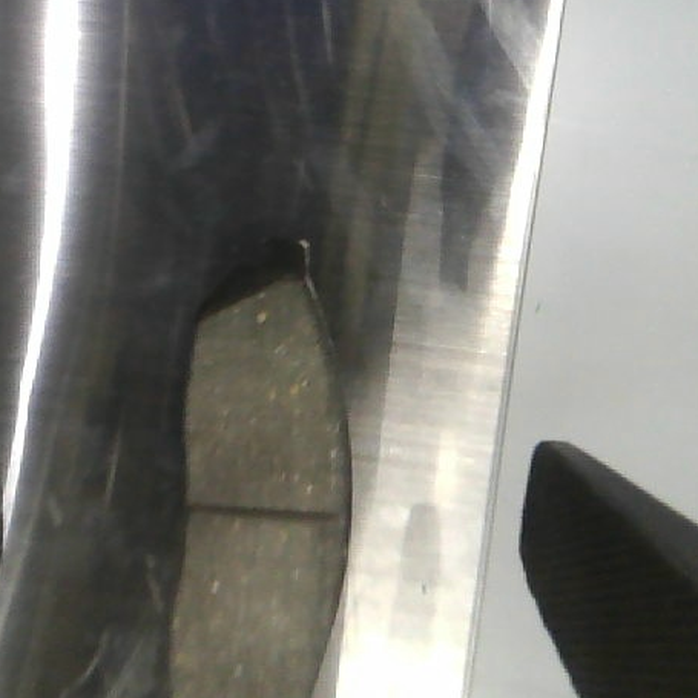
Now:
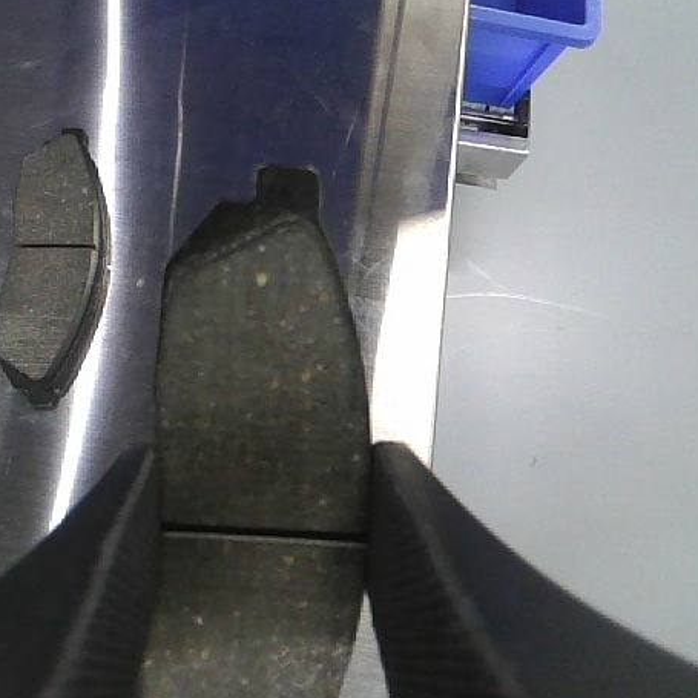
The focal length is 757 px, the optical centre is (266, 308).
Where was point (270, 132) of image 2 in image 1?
[224, 174]
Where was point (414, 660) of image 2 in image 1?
on the gripper
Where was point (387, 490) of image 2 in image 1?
on the gripper
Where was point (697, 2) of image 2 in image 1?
out of view
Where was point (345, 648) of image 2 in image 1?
on the gripper
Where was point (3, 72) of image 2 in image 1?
out of view
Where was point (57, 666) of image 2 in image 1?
on the gripper
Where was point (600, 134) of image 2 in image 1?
out of view
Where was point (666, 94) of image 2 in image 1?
out of view
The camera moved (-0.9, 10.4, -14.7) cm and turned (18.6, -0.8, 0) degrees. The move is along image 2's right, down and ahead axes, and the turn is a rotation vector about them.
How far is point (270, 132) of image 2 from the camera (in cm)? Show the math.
Same point in image 1: (224, 174)
Lens distortion: small
Without the rotation = (224, 174) rotated by (-18.6, 0.8, 0) degrees = (235, 422)
Shift in y = 422 - 132 = 290 px
Pixels from centre = 422 - 308 = 114 px
Depth = (focal length * move down - pixels from centre * move ahead) / shift = (757 * 10.4 - 114 * (-14.7)) / 290 = (7872.8 - (-1675.8)) / 290 = 9548.6 / 290 = 32.9 cm
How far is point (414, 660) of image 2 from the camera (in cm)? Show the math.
Same point in image 1: it moves with the camera, so can't triangulate
Estimated depth ≈ 8.7 cm
